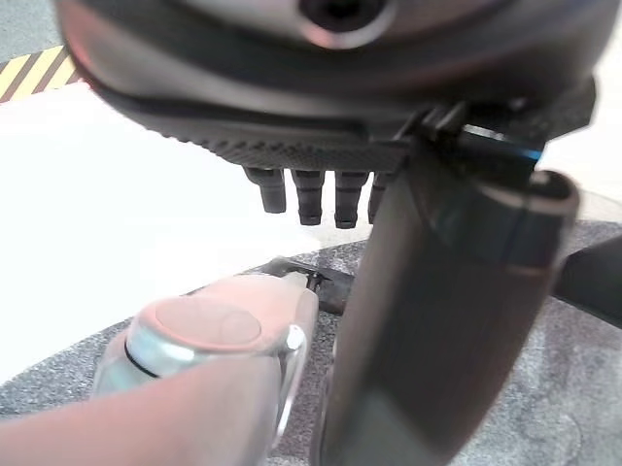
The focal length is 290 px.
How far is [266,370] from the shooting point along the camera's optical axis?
0.589 ft

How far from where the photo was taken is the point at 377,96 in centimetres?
5.1

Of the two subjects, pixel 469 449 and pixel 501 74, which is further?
pixel 469 449

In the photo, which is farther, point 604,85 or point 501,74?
point 604,85

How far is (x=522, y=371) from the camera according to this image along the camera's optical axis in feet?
1.690

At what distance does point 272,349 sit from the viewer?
7.77 inches

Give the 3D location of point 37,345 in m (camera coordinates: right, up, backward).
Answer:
(-0.461, -0.159, -0.465)

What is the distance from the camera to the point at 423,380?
0.068 meters

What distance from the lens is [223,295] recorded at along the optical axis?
23.7 centimetres

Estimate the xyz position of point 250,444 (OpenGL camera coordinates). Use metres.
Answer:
(-0.035, -0.094, -0.140)

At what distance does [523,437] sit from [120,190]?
0.813 m

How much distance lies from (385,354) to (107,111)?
0.641 metres

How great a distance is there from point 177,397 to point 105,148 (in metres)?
0.544

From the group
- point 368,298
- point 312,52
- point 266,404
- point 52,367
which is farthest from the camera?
point 52,367

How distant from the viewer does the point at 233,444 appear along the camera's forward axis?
129 millimetres

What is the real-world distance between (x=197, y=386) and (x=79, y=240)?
498 millimetres

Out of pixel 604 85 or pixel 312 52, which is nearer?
pixel 312 52

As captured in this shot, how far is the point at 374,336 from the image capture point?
0.071m

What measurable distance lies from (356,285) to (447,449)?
4.7cm

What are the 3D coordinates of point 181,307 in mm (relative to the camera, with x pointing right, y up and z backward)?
(-94, -40, -192)

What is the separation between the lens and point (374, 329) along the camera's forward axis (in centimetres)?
7.1

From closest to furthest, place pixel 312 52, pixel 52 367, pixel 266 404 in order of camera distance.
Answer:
1. pixel 312 52
2. pixel 266 404
3. pixel 52 367

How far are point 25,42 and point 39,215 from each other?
324 mm
